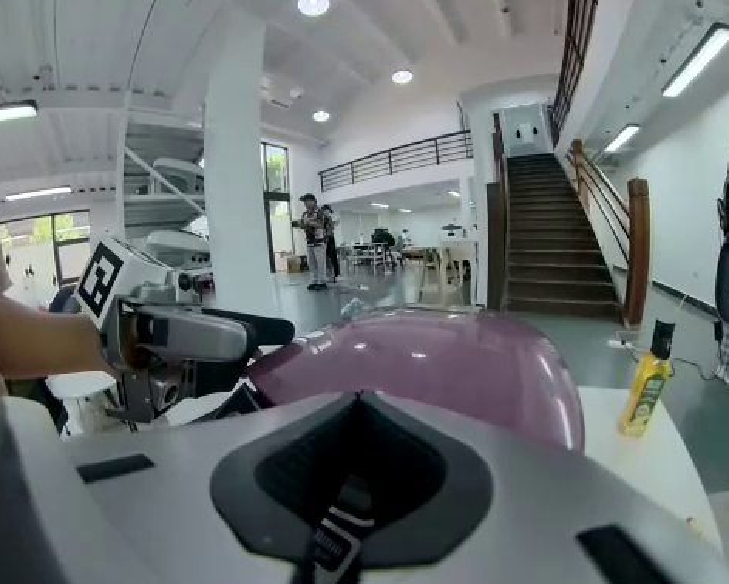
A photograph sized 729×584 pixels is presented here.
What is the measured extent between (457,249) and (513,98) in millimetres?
6499

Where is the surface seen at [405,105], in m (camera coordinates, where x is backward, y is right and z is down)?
(-5.876, 1.265, -5.686)

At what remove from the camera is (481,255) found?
217.1cm

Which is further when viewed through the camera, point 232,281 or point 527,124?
point 527,124

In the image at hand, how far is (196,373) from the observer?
194mm

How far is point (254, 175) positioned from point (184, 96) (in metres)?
1.66

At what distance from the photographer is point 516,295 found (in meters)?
2.27

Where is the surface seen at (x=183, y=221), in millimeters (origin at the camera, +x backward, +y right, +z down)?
(-1667, -1576, -592)

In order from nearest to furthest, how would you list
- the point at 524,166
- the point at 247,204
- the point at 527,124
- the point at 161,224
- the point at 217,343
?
the point at 217,343 < the point at 247,204 < the point at 161,224 < the point at 524,166 < the point at 527,124

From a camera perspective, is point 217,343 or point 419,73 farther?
point 419,73

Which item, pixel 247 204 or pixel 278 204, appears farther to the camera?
pixel 278 204

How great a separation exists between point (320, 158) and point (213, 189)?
8104mm

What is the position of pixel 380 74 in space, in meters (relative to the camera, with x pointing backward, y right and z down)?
(-5.446, 0.501, -6.579)

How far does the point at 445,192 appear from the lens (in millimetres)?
6463

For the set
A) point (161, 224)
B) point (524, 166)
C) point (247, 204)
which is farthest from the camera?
point (524, 166)

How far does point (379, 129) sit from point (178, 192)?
7406 millimetres

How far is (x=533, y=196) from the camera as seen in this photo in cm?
333.1

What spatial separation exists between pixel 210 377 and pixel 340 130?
9.01 meters

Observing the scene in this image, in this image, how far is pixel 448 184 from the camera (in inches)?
233.80

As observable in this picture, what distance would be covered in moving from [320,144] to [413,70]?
4.12m

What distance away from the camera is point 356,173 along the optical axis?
23.604 ft

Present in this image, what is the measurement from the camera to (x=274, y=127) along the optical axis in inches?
234.07

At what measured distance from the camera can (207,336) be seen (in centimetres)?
13.1
